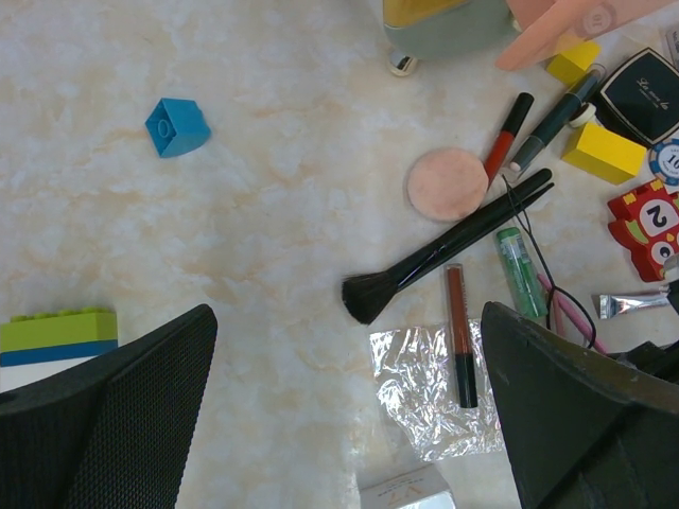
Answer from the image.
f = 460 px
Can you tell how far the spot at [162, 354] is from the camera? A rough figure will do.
107 mm
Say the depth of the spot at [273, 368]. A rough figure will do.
335 mm
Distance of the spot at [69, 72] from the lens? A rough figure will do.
368 mm
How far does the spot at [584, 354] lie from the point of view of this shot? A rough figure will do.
97 mm
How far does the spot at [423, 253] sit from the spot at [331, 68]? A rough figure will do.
169 mm
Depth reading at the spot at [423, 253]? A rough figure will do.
339 mm
